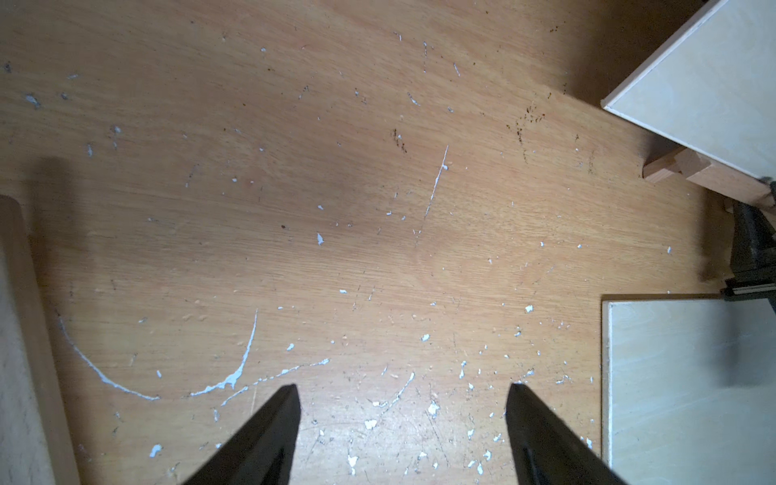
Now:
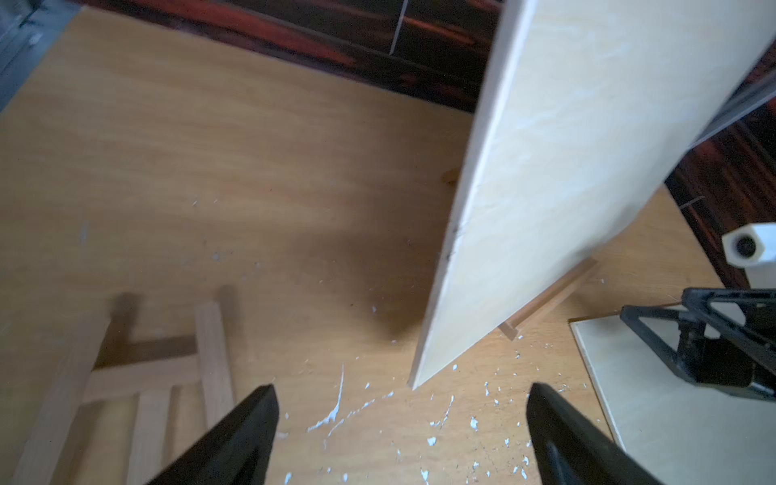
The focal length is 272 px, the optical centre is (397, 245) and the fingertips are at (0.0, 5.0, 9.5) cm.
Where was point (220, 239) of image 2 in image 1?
[42, 69]
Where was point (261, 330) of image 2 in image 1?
[120, 245]
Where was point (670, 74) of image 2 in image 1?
out of view
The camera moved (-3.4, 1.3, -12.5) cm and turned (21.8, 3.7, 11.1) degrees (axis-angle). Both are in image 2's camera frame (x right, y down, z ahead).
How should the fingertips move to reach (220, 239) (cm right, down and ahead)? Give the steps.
Same point in image 1: (42, 69)
Lens distortion: small
Without the rotation = (42, 69) rotated by (-21.8, -3.7, -11.1) degrees = (19, 249)
Parallax in x = 19 - 220 = -201 px
Pixels from centre = 19 - 397 = -378 px
Depth = (focal length · move right - pixels from centre · move ahead) / parallax = (272 · (-3.4) - (-378) · (-12.5)) / (-201) = (-924.8 - 4725) / (-201) = -5649.8 / (-201) = 28.1 cm
Right of the camera = (x - centre x) · depth / focal length = (220 - 397) · 28.1 / 272 = -18.3 cm
Down from the camera = (y - centre y) · depth / focal length = (239 - 245) · 28.1 / 272 = -0.6 cm
From the fingertips = (right, down, depth) - fingertips = (-18.3, -0.6, 28.1) - (0.0, 5.0, 9.5) = (-18.3, -5.6, 18.6) cm
Between the fingers? no
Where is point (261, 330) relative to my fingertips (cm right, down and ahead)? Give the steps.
Same point in image 1: (120, 245)
Lens distortion: small
Without the rotation = (120, 245) rotated by (-21.8, -3.7, -11.1) degrees = (60, 427)
Parallax in x = 60 - 261 = -201 px
Pixels from centre = 60 - 397 = -337 px
Depth = (focal length · move right - pixels from centre · move ahead) / parallax = (272 · (-3.4) - (-337) · (-12.5)) / (-201) = (-924.8 - 4212.5) / (-201) = -5137.3 / (-201) = 25.6 cm
Right of the camera ≈ -12.8 cm
Down from the camera ≈ 7.5 cm
From the fingertips = (right, down, depth) - fingertips = (-12.8, 7.5, 25.6) - (0.0, 5.0, 9.5) = (-12.8, 2.5, 16.1) cm
Between the fingers? no
